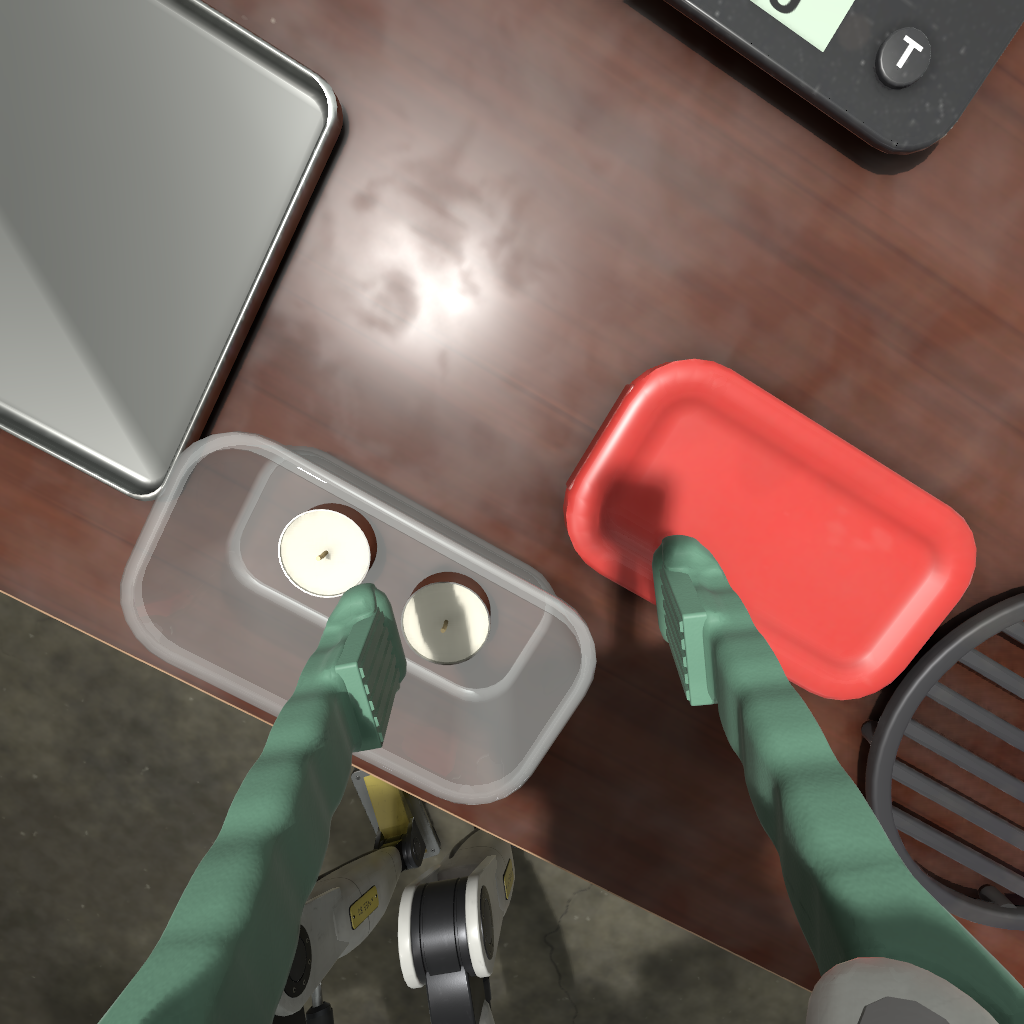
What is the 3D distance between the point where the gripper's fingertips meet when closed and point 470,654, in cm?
8.7

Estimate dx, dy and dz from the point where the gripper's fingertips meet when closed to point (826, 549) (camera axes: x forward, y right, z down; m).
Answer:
(0.073, 0.130, -0.014)

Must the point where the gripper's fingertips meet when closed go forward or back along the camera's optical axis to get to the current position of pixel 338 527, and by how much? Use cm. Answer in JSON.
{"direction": "forward", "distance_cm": 6.6}

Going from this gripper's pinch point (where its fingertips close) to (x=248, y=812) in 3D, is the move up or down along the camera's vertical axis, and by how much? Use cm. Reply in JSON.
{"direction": "down", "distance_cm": 2.2}

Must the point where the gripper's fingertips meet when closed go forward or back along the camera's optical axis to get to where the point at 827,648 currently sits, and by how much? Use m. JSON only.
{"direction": "forward", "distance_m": 0.083}

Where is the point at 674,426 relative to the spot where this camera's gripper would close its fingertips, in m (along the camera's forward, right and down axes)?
(0.061, 0.062, -0.065)

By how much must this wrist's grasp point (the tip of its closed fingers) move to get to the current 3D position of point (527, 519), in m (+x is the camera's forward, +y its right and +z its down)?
(0.083, 0.003, -0.027)

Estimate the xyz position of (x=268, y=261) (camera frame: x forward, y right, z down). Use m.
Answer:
(0.223, -0.093, -0.096)

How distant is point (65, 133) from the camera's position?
22.1cm

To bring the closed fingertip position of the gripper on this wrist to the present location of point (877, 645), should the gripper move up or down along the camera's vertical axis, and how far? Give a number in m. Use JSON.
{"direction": "down", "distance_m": 0.029}

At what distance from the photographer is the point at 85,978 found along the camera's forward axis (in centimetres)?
123.8

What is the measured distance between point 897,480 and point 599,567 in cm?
12.5

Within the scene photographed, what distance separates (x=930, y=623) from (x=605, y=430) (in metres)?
0.164

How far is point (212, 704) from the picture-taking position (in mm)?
1096

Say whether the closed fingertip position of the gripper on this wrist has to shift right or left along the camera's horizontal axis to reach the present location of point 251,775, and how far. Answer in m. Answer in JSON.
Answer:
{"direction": "left", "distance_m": 0.053}

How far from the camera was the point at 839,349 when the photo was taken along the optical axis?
0.792ft

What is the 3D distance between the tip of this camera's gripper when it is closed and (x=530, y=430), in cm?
9.9

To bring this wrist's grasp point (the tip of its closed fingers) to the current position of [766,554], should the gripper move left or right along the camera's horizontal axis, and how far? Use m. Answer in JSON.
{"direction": "right", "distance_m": 0.104}

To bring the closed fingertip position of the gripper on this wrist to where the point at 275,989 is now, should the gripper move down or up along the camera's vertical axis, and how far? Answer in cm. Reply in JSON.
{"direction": "down", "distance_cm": 4.2}

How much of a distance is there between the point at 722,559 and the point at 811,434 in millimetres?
61
